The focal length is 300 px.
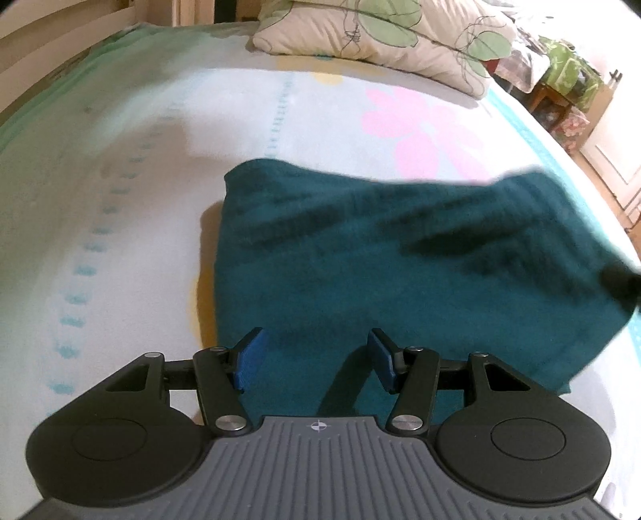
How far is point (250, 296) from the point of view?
0.527ft

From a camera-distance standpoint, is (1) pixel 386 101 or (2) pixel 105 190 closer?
(2) pixel 105 190

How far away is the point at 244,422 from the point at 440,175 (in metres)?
0.355

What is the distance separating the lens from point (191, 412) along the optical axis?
0.145 meters

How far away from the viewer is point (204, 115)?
1.091ft

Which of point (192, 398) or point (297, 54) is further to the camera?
point (297, 54)

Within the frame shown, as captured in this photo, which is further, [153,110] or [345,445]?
[153,110]

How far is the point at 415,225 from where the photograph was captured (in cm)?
17.1

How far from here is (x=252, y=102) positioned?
0.365 m

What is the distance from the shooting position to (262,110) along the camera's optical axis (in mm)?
354

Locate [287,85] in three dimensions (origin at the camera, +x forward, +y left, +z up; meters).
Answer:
(0.414, 0.049, 0.299)

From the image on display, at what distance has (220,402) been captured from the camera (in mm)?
69

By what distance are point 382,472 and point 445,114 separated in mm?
567

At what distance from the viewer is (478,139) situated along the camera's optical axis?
43.0cm

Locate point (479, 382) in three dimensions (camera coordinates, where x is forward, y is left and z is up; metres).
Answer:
(0.074, -0.047, -0.032)

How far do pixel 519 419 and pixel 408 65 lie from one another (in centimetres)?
69.7

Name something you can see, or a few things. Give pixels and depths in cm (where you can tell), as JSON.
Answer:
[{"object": "teal pants", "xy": [380, 260]}, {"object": "leaf-print pillow", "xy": [380, 31], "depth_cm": 45.6}, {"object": "bed sheet", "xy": [120, 200], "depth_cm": 23.5}]

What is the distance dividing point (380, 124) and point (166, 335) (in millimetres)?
372
